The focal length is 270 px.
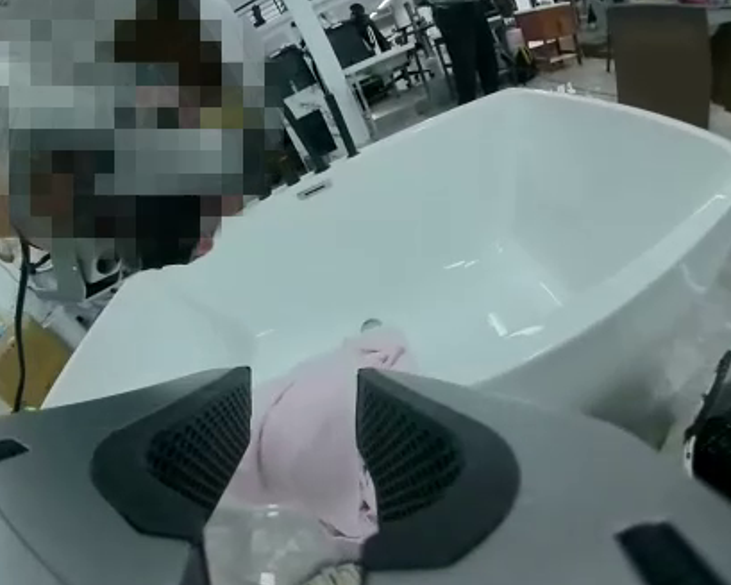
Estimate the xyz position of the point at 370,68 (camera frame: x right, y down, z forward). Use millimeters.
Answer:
(164, -2168, 2119)

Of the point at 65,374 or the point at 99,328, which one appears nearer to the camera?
the point at 65,374

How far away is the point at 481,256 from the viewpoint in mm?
912

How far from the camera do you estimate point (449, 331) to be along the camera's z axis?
2.699 ft

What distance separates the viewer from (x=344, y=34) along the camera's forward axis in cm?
207.3

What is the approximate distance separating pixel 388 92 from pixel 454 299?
9.917 feet

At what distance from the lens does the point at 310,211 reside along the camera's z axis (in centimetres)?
73.8

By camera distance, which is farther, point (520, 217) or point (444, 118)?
point (520, 217)

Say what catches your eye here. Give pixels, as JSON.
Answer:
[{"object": "cloth", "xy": [313, 460]}]

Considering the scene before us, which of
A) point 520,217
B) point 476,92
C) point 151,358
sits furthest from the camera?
point 476,92

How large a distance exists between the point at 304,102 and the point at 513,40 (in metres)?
2.548

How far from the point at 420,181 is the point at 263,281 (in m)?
0.583

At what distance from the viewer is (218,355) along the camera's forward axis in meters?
0.875

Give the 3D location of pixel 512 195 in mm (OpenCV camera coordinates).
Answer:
(487, -288, 817)

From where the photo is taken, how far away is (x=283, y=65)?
2017mm

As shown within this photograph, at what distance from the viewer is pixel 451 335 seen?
32.11 inches

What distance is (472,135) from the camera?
72.3 centimetres

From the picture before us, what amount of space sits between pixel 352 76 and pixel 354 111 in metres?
0.369
